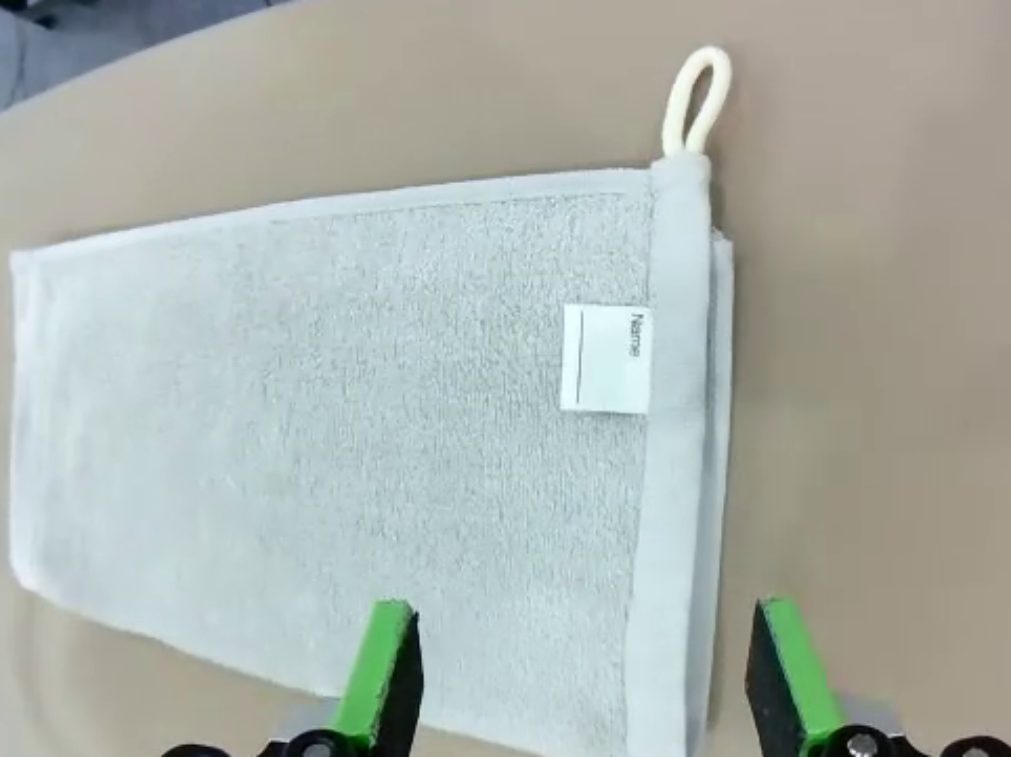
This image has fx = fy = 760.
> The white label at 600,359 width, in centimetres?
Around 2.7 cm, I'd say.
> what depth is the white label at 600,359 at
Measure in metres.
It's 0.226 m away.
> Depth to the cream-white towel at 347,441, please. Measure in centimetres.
The camera is 26.4 cm from the cream-white towel at 347,441.
